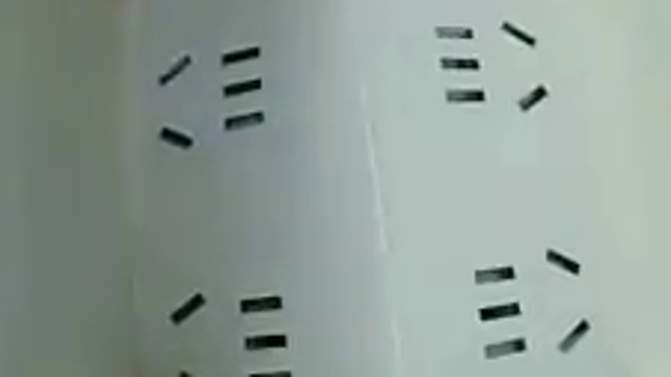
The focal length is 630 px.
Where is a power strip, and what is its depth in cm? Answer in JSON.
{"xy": [360, 259], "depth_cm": 10.4}
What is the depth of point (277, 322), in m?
0.102
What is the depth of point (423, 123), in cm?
11.2
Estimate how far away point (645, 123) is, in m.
0.147
